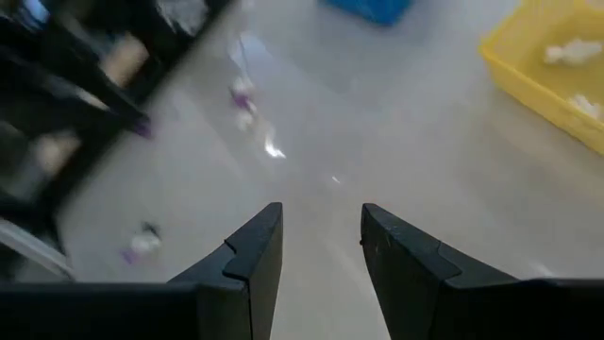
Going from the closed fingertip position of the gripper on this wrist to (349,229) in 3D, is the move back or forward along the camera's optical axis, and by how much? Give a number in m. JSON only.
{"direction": "forward", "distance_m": 0.188}

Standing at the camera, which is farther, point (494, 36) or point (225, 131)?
point (225, 131)

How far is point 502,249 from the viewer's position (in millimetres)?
239

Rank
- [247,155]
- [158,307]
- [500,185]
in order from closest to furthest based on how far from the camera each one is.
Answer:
[158,307] → [500,185] → [247,155]

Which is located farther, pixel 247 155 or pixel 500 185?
pixel 247 155

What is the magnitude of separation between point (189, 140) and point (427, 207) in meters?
0.318

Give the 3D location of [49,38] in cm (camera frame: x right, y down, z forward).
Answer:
(-16.5, -8.5, 20.0)

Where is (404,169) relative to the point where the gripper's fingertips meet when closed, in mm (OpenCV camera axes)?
(87, -17, 180)

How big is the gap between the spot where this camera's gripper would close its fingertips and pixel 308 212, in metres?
0.214

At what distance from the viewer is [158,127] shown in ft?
1.532

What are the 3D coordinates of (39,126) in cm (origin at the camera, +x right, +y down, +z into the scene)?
(-18.0, -2.9, 20.9)

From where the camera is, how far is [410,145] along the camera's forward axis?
293 mm

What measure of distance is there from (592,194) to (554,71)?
10.2cm

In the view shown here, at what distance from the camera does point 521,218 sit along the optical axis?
9.41 inches

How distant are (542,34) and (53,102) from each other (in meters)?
0.380

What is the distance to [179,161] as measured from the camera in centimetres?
42.6

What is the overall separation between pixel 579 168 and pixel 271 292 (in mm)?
269

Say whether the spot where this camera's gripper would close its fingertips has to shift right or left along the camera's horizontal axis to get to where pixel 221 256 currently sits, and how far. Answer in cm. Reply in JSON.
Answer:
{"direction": "left", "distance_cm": 2.8}

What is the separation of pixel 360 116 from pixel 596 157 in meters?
0.191

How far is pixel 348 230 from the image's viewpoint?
297 mm

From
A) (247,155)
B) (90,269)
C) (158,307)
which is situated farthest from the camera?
(90,269)

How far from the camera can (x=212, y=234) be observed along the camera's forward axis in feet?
1.207

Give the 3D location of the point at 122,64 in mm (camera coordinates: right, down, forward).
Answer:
(-304, -176, 520)

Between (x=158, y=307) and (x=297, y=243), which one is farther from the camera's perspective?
(x=297, y=243)

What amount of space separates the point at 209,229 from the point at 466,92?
31.3cm

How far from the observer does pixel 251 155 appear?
37.3 centimetres

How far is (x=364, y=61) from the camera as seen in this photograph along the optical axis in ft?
1.112
